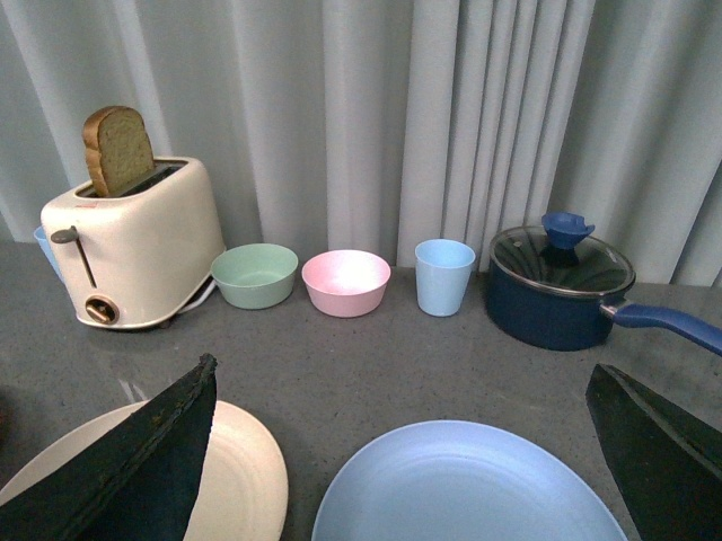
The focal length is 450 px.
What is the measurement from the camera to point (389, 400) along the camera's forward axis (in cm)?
45.6

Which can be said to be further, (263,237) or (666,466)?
(263,237)

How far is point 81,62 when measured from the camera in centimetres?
60.4

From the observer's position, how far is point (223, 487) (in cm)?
36.0

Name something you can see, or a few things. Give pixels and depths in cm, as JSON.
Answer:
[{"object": "cream plate", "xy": [244, 473], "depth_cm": 36.6}, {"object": "light blue plate", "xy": [468, 486], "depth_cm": 37.0}, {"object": "lidded dark blue pot", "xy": [560, 286], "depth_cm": 48.5}]

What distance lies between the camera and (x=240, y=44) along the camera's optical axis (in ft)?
1.760

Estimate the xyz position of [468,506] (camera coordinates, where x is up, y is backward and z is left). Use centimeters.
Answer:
(-18.4, -35.6, -8.6)

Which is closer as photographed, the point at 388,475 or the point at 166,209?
the point at 388,475

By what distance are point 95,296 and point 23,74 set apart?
0.375 m

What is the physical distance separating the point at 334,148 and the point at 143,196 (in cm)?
24.6

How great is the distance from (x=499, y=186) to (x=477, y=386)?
27.3 cm

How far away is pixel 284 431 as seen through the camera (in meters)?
0.422

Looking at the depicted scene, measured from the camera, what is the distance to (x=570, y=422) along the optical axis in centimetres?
43.4

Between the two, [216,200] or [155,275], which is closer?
[155,275]

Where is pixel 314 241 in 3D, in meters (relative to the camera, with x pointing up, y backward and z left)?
(0.054, -0.712, 0.074)

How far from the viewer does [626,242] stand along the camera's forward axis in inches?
25.98

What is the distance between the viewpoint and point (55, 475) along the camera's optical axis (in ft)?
0.214

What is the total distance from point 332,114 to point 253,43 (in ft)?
0.409
